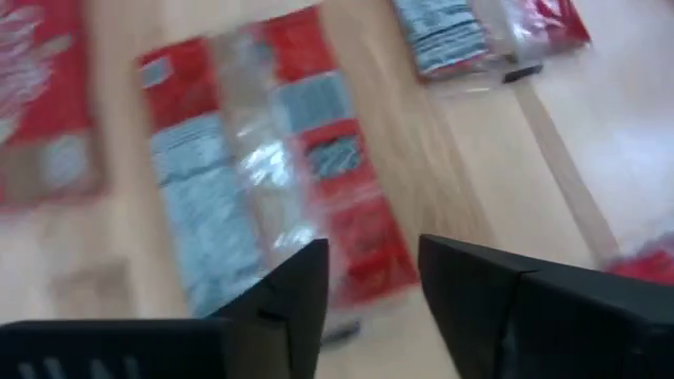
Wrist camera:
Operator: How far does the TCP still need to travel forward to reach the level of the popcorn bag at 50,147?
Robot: About 7.1 centimetres
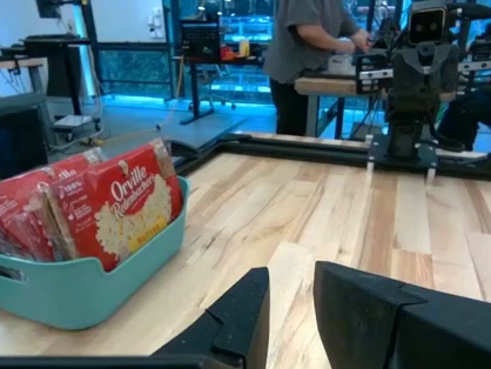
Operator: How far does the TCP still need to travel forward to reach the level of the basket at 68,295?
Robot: About 16.4 centimetres
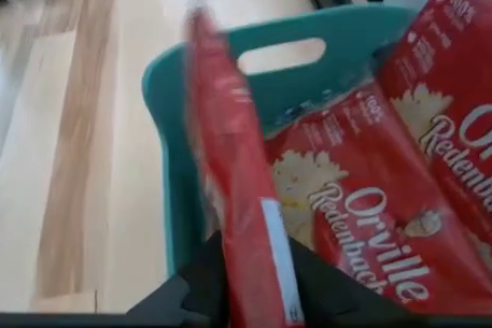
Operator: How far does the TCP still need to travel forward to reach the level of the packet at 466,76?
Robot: About 4.3 centimetres
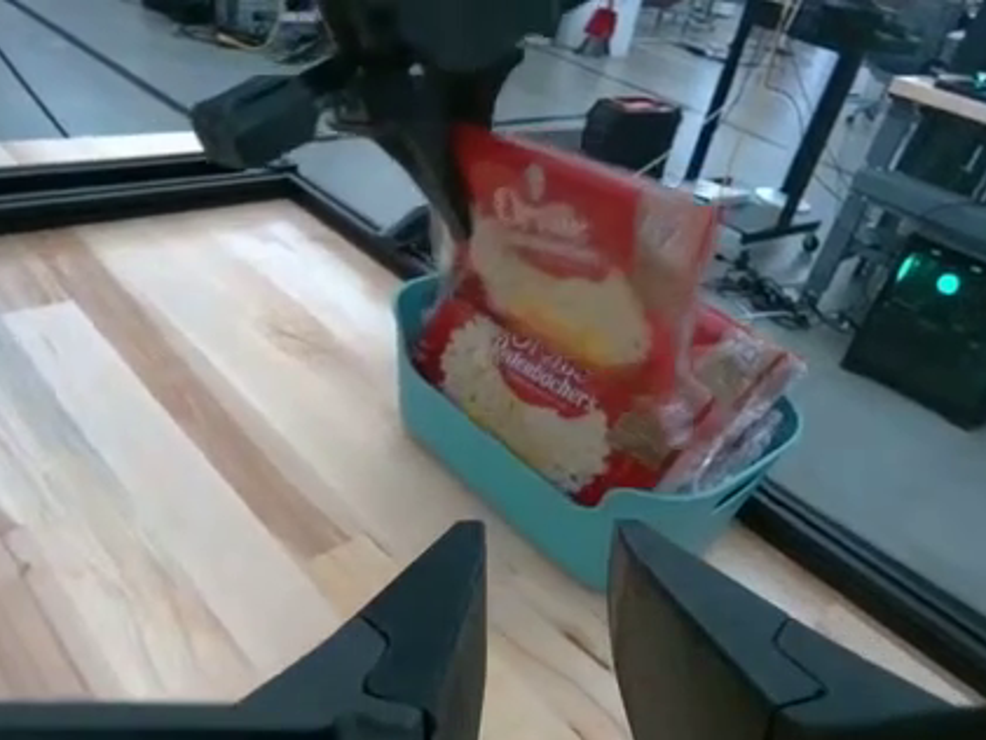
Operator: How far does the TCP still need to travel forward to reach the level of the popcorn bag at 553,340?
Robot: About 24.3 centimetres
